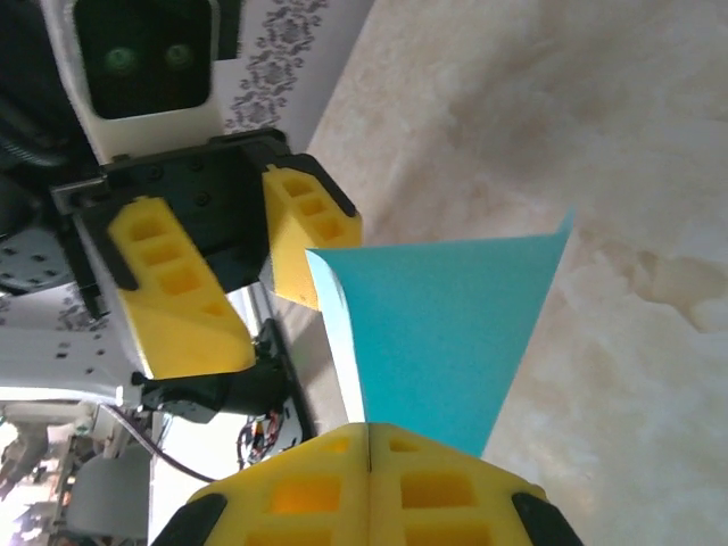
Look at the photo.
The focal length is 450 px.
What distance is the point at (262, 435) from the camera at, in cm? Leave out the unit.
49.0
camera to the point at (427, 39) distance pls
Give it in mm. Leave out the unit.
432
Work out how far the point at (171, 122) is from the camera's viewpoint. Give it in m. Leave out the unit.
0.169
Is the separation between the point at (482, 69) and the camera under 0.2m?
no
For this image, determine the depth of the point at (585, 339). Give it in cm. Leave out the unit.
22.6
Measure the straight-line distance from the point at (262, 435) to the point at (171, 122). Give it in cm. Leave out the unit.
39.7
